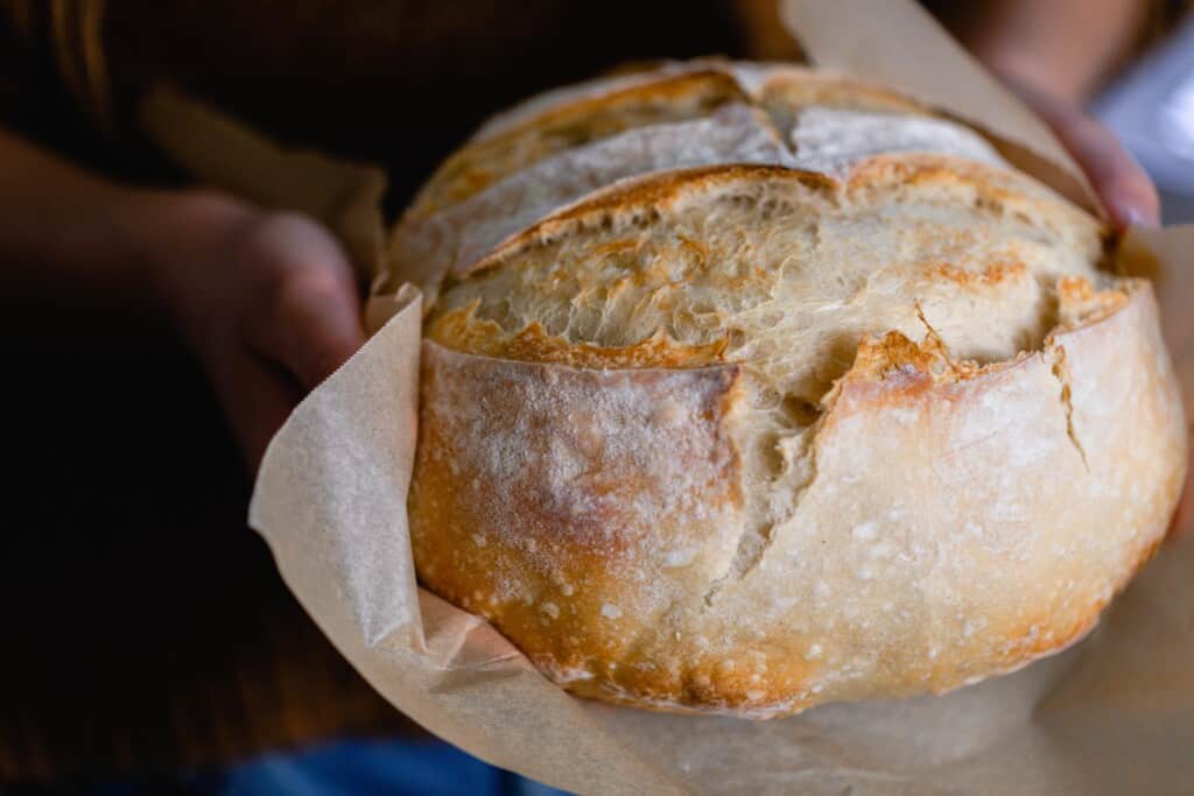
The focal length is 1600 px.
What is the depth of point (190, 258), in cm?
57.2
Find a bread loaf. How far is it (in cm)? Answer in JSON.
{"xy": [778, 395], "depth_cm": 44.4}
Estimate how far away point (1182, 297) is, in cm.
50.3
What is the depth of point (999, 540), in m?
0.444
